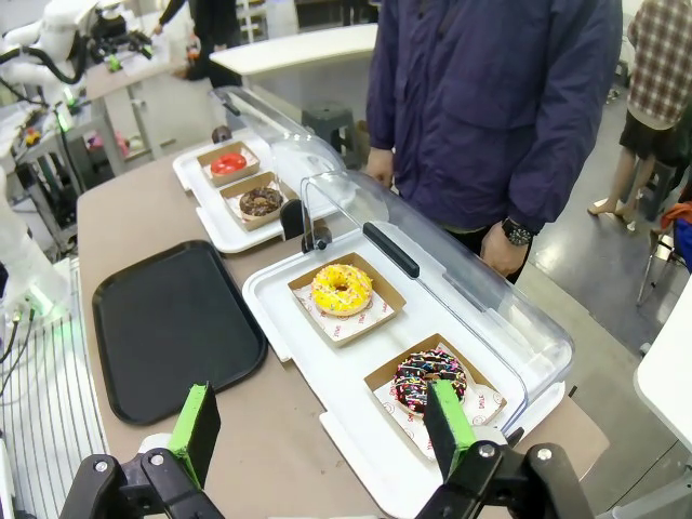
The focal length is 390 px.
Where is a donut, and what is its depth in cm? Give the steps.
Pixel: (342, 289)
Edge pixels: (311, 290), (372, 290)
Apparent size = 372 − 311 = 61 px
True size ≈ 9.2 cm
Distance from the camera = focal length × true size ÷ apparent size = 390 × 9.2 ÷ 61 = 58.8 cm
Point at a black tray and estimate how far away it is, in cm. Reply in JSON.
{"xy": [176, 324], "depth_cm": 60.2}
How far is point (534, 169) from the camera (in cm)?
57.0
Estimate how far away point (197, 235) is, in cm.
76.4
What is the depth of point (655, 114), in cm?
139.4
